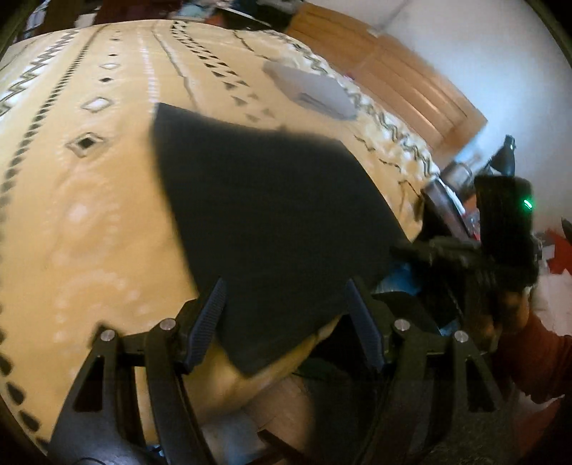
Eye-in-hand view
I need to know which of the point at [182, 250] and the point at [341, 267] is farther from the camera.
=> The point at [341, 267].
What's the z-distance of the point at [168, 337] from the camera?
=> 6.6 centimetres.
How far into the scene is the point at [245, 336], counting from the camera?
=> 13.1 centimetres.
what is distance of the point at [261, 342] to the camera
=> 13.3 centimetres.
